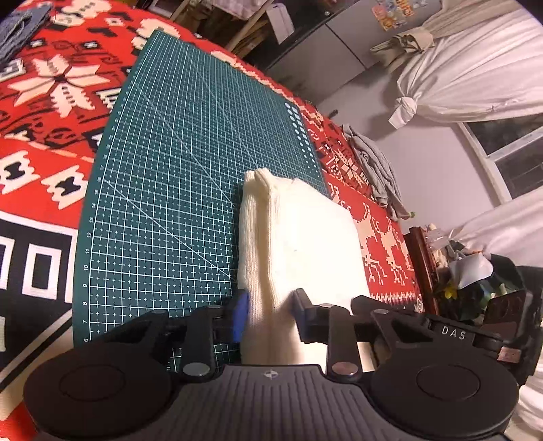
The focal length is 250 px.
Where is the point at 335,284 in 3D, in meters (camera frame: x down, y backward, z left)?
(0.037, -0.192, -0.049)

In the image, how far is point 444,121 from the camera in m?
1.067

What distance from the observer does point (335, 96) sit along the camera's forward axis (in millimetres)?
1684

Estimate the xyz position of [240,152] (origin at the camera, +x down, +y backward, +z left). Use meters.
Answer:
(-0.090, -0.255, 0.034)

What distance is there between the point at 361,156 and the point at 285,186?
43.0 cm

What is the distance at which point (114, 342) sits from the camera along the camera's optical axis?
0.212ft

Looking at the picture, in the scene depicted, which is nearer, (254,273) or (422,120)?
(254,273)

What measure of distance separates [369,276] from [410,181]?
1.161 m

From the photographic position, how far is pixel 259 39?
1.246 meters

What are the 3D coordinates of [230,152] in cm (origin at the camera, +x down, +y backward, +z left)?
(-8.6, -24.4, 4.2)

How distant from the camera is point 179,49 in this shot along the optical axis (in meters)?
0.257

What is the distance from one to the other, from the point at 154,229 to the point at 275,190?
0.303ft

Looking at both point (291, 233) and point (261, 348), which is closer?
point (261, 348)

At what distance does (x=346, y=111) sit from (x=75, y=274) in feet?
6.178

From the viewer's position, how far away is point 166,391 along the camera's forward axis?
4.9 centimetres

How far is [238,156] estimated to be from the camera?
0.251 meters

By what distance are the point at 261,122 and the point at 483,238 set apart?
44.40 inches

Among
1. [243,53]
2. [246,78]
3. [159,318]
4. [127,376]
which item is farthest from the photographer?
[243,53]

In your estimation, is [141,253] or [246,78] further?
[246,78]

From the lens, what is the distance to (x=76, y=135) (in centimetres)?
13.1

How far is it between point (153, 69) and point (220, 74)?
0.116 metres

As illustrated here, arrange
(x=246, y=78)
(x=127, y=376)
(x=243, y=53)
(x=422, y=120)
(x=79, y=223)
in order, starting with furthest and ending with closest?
(x=243, y=53), (x=422, y=120), (x=246, y=78), (x=79, y=223), (x=127, y=376)

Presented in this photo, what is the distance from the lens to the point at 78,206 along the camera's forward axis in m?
0.123
